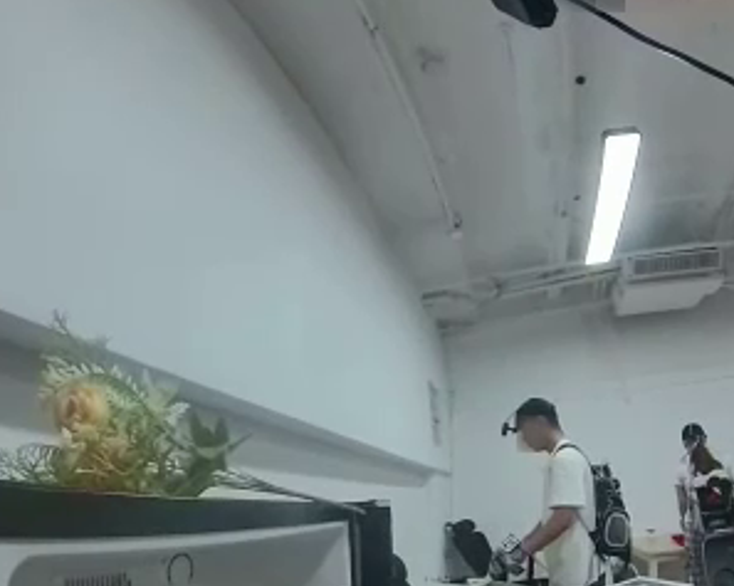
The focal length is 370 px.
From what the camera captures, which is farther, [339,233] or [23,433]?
[339,233]

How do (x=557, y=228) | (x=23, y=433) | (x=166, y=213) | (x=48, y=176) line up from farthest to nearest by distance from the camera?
1. (x=557, y=228)
2. (x=166, y=213)
3. (x=48, y=176)
4. (x=23, y=433)

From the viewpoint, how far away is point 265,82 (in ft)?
5.075

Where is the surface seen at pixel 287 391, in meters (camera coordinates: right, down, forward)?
(-0.245, 0.299, 1.105)

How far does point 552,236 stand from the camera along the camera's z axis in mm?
2909

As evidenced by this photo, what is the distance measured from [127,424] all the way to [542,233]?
124.30 inches

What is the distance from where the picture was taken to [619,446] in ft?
8.929

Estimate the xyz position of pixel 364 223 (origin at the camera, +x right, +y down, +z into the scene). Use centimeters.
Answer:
(-1.3, -41.7, 231.2)

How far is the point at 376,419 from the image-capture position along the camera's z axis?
1.714m

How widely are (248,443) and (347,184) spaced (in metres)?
1.623

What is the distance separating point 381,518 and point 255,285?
2.824 ft

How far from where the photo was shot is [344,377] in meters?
1.507

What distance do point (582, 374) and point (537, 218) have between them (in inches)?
58.73

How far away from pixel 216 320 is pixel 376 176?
1683 millimetres

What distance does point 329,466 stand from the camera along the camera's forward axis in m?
1.394

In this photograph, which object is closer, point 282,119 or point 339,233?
point 282,119

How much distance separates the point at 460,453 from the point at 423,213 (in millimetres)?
2106

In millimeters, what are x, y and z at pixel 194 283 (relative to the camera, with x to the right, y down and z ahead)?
(-415, -38, 869)

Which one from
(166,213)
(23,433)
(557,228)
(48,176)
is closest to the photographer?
(23,433)

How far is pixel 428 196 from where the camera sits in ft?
8.133

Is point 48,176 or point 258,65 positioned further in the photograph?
point 258,65

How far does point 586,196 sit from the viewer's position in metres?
2.579

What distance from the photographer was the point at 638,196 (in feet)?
8.375
